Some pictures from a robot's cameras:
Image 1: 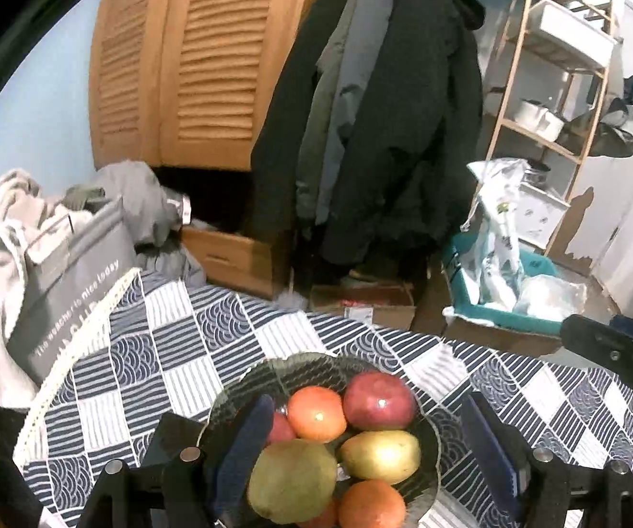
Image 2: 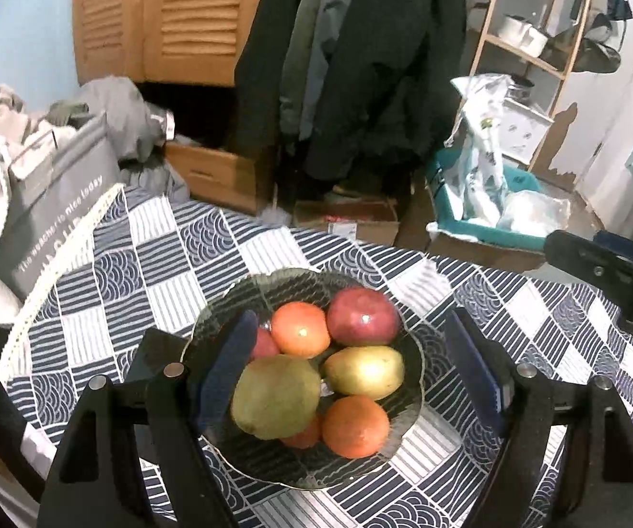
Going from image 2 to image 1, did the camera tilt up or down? Up
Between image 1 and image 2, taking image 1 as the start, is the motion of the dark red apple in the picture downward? No
